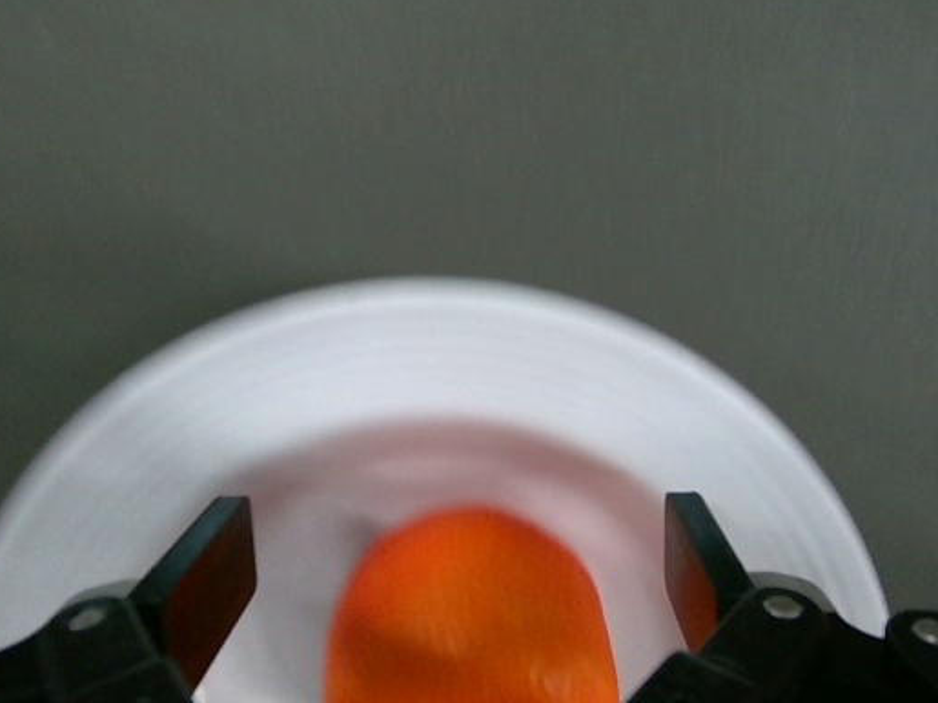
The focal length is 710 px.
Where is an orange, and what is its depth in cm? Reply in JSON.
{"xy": [474, 603], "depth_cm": 14.7}
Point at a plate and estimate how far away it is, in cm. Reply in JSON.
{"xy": [428, 357], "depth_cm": 16.4}
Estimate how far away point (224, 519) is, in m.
0.139
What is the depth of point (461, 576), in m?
0.152
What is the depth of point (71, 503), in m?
0.162
